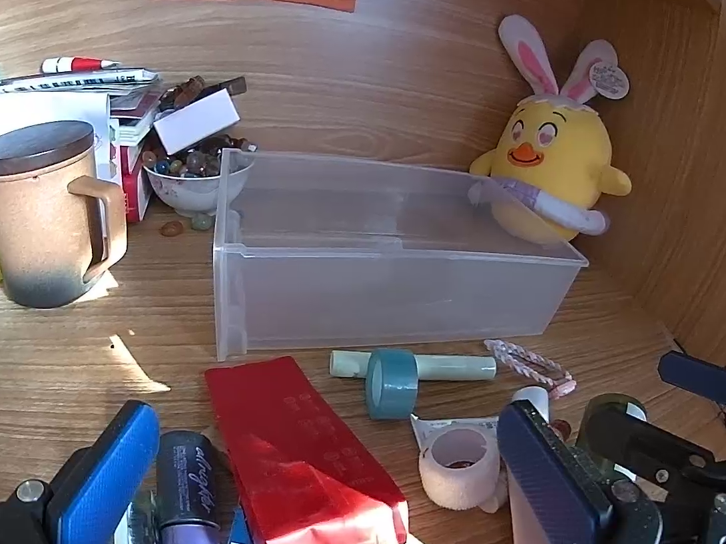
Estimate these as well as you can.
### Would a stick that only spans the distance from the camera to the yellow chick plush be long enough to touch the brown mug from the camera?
Yes.

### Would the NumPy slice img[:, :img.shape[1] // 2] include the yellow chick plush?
No.

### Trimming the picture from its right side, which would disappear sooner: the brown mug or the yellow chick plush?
The yellow chick plush.

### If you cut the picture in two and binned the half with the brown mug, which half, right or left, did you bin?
Left.

